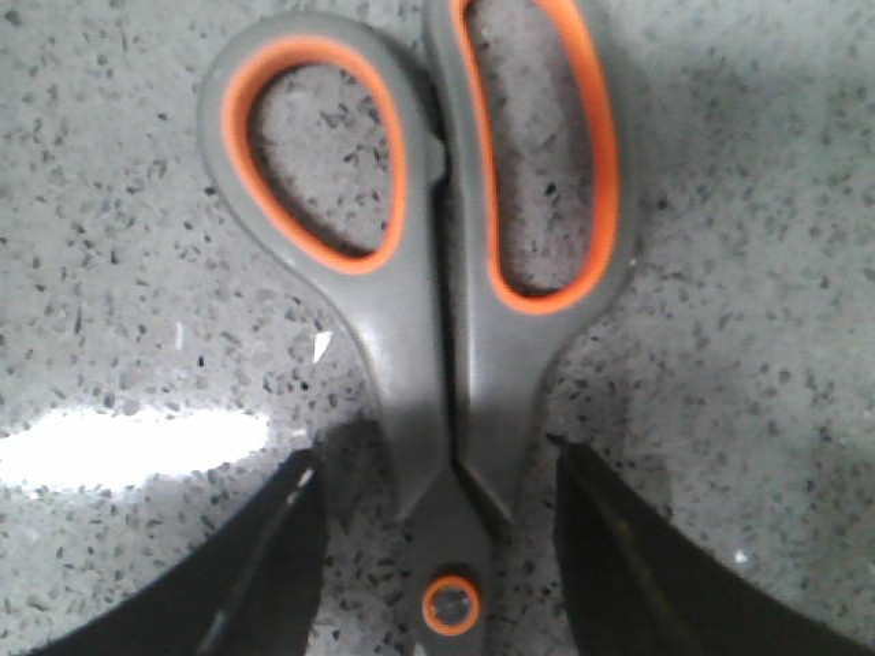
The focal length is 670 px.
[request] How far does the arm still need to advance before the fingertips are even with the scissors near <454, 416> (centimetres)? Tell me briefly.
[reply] 1.3cm or so.
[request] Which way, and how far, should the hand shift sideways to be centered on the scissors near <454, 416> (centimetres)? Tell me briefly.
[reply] It's 0.2cm right.
